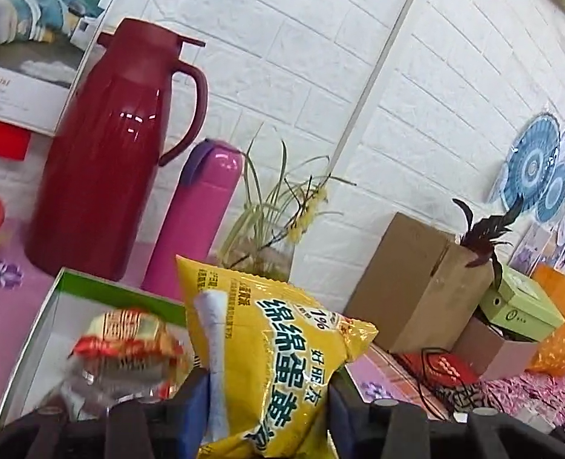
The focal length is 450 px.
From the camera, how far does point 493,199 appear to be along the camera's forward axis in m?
1.095

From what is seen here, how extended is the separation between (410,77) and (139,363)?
2.271ft

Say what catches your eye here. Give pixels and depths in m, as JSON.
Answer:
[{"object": "yellow snack bag", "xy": [287, 364], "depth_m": 0.144}, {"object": "dark red jug", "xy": [112, 152], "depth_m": 0.463}]

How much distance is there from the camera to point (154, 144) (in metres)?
0.494

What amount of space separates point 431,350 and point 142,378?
0.788 meters

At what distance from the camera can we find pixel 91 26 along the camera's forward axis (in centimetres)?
46.6

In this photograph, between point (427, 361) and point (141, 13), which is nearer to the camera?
point (141, 13)

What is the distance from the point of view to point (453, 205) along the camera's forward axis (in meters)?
1.012

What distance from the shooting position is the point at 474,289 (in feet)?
3.053

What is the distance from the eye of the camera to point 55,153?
455 millimetres

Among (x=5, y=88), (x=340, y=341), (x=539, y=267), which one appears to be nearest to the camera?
(x=340, y=341)

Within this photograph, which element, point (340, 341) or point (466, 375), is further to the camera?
point (466, 375)

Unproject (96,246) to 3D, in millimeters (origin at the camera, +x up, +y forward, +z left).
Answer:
(-17, 491, 215)

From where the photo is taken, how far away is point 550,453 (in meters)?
0.071

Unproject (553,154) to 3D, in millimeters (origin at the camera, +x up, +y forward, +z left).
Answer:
(246, 1179, -820)

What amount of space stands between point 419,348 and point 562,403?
0.598 metres

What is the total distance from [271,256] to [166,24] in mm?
356

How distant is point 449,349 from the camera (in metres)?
1.000
